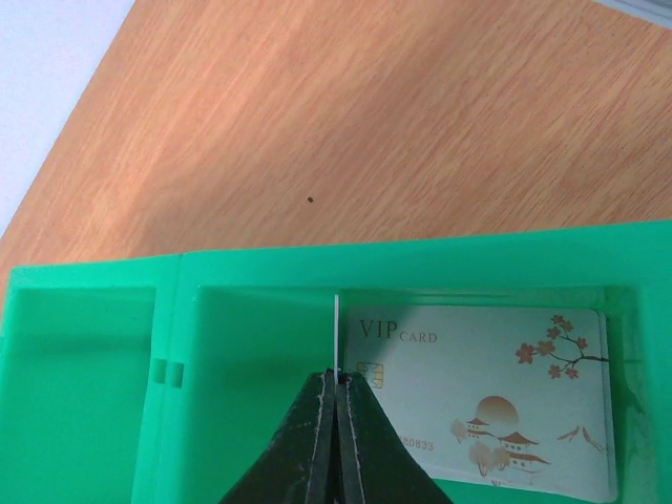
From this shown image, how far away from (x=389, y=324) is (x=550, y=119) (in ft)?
0.31

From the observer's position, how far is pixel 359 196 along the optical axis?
0.614 ft

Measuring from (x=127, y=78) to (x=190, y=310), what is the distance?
28.4cm

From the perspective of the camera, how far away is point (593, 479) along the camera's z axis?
0.11 metres

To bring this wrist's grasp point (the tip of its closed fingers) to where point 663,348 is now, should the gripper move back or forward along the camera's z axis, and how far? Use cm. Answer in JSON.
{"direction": "back", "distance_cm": 3.4}

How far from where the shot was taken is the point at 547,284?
71 mm

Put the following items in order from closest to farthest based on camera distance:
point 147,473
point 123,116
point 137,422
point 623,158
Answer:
point 147,473 < point 623,158 < point 137,422 < point 123,116

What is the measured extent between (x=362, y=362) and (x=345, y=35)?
0.528ft

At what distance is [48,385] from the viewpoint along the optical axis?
7.33 inches

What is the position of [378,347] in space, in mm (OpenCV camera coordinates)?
(17, 36, 154)

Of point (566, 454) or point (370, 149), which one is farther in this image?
point (370, 149)

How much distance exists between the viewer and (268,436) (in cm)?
13.2

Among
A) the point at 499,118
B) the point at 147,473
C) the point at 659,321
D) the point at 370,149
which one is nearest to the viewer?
the point at 659,321

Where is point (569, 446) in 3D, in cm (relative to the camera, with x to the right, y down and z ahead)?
(6.8, 5.7, 11.8)

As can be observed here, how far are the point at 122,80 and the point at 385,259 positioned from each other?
326 mm

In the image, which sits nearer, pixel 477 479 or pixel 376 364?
pixel 477 479

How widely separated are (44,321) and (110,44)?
27.0cm

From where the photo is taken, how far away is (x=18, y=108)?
1.129ft

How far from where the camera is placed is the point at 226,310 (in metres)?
0.12

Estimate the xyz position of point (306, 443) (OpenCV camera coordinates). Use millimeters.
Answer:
(-4, 30, 63)

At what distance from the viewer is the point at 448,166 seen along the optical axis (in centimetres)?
16.7

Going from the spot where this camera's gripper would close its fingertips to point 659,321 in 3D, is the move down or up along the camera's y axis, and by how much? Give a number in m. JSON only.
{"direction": "up", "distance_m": 0.023}

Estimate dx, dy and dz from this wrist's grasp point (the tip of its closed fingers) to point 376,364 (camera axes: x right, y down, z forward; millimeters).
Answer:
(15, 9, 58)

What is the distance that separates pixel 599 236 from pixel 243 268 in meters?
0.08

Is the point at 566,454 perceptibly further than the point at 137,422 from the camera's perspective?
No

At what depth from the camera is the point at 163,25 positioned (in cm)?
30.8

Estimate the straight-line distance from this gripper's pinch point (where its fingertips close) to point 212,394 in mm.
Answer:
40
